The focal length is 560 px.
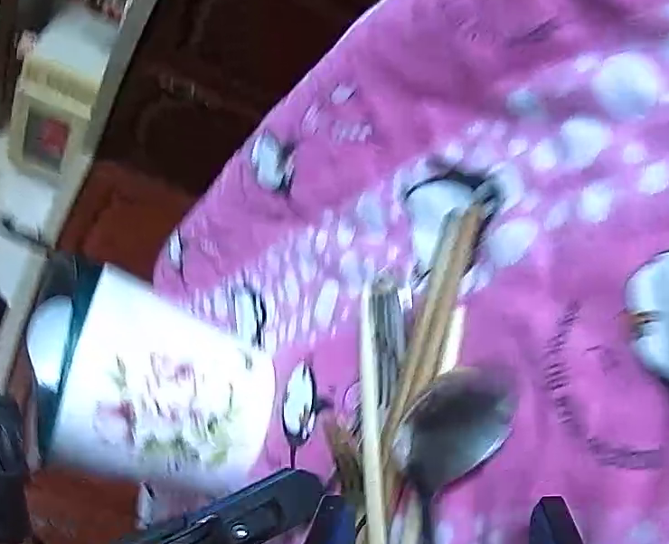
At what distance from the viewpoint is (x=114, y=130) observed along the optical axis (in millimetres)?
1258

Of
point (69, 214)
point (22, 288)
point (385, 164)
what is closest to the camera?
point (385, 164)

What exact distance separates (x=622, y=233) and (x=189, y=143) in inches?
49.31

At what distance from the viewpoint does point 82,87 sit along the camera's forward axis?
140.5 cm

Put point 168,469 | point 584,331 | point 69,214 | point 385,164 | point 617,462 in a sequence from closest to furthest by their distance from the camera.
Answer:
point 617,462 → point 584,331 → point 385,164 → point 168,469 → point 69,214

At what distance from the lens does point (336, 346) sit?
25.1 centimetres

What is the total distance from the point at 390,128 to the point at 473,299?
0.093 metres

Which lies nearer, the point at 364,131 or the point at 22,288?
the point at 364,131

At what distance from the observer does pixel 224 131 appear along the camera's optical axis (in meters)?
1.225

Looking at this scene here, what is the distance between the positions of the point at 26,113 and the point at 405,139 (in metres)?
1.643

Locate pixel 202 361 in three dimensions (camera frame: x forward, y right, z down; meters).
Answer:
(0.286, -0.070, 0.045)

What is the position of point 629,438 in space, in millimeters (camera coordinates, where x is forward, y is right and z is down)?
(109, 66, 36)

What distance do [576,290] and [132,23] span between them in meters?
1.069

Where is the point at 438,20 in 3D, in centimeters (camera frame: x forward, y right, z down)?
(19.7, 3.6, -9.8)

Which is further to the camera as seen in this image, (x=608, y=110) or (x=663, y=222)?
(x=608, y=110)

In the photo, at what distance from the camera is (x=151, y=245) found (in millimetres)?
1360

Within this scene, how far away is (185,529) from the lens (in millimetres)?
180

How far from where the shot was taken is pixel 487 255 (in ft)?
0.594

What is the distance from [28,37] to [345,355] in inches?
64.45

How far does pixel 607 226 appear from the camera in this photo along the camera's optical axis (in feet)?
0.457

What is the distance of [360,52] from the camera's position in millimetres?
238

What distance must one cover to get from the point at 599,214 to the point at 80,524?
1.247 metres

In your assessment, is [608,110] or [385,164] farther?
[385,164]
